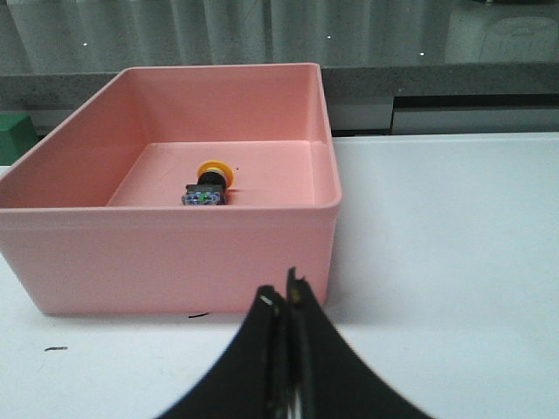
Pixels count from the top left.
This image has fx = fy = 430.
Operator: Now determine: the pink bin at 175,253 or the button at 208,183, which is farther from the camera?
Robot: The button.
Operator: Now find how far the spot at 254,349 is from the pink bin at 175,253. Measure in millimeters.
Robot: Around 215 mm, point to point.
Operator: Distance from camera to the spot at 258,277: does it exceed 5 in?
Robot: yes
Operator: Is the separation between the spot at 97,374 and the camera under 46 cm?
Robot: yes
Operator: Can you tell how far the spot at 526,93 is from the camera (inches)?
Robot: That's 21.4 in.
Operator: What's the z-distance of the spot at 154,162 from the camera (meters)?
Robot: 0.532 m, roughly.
